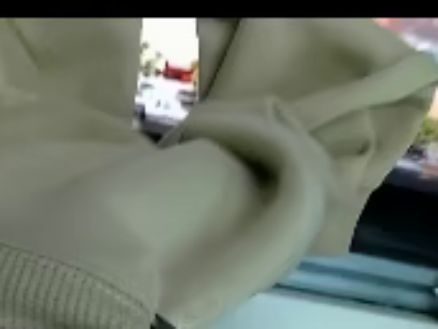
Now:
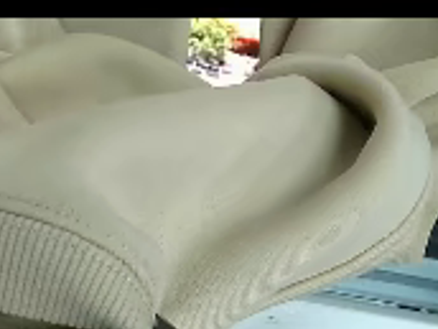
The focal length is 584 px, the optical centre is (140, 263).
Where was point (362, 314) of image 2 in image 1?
[298, 302]
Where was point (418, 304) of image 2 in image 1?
[346, 293]
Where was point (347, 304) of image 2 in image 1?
[285, 293]
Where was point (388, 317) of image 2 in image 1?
[320, 304]
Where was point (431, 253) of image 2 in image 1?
[356, 249]
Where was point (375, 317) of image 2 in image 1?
[309, 304]
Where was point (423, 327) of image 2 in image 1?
[351, 313]
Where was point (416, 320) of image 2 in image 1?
[344, 306]
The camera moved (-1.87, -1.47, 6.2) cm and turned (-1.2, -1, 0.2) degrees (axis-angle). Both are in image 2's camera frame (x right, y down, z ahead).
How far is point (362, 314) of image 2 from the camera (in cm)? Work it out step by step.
Same point in image 1: (298, 302)
Lens distortion: small
Corrected for the turn = (298, 302) rotated by (1.2, 1, -0.2) degrees = (309, 289)
Parallax in x = 309 − 362 = -53 px
Pixels from centre = 309 − 140 = 169 px
Depth = (focal length × move right − pixels from centre × move ahead) / parallax = (584 × (-1.87) − 169 × 6.2) / (-53) = (-1092.08 − 1047.8) / (-53) = -2139.88 / (-53) = 40.4 cm
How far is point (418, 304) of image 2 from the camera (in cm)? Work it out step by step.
Same point in image 1: (346, 293)
Lens distortion: small
Corrected for the turn = (346, 293) rotated by (1.2, 1, -0.2) degrees = (357, 280)
Parallax in x = 357 − 418 = -61 px
Pixels from centre = 357 − 140 = 217 px
Depth = (focal length × move right − pixels from centre × move ahead) / parallax = (584 × (-1.87) − 217 × 6.2) / (-61) = (-1092.08 − 1345.4) / (-61) = -2437.48 / (-61) = 40.0 cm
